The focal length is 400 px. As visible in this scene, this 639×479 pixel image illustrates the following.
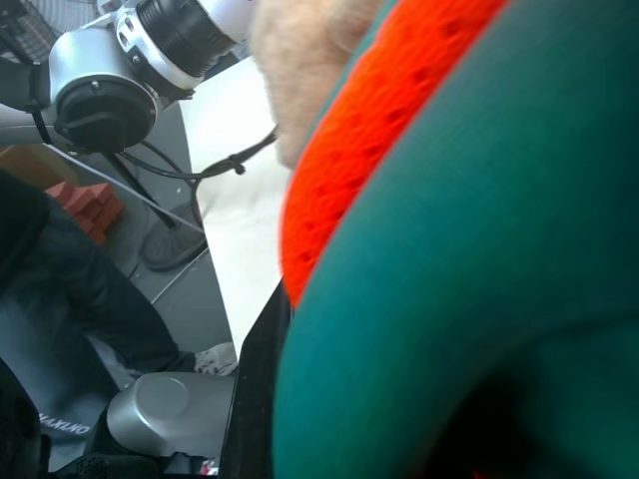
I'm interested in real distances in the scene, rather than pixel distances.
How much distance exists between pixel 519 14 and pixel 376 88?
0.021m

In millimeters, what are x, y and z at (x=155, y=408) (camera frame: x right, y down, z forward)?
(-153, 163, 376)

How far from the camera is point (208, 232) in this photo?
38.6cm

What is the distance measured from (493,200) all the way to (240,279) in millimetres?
288

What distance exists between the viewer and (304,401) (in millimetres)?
60

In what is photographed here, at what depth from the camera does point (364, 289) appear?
55mm

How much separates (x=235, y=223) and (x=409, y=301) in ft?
1.104

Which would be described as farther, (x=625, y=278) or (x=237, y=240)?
(x=237, y=240)

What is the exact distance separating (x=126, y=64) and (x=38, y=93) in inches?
2.47

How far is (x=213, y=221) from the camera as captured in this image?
395mm

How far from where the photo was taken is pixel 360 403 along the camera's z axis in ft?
0.185

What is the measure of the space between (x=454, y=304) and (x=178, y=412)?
401 mm

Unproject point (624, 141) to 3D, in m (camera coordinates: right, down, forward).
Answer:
(0.036, -0.011, 0.045)

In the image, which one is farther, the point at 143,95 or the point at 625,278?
the point at 143,95

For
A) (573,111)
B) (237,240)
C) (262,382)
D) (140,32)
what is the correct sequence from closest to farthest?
(573,111)
(262,382)
(140,32)
(237,240)

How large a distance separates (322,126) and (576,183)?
0.118 ft

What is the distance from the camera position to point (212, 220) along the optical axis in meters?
0.396

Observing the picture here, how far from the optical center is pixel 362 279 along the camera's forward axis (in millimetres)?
55

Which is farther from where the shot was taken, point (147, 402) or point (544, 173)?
point (147, 402)

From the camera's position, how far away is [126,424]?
36.7 centimetres

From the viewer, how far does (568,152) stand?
47 millimetres

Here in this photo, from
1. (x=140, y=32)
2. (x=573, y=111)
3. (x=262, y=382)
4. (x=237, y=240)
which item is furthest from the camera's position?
(x=237, y=240)

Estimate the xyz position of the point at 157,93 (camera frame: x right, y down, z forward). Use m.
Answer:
(-0.108, -0.101, 0.270)
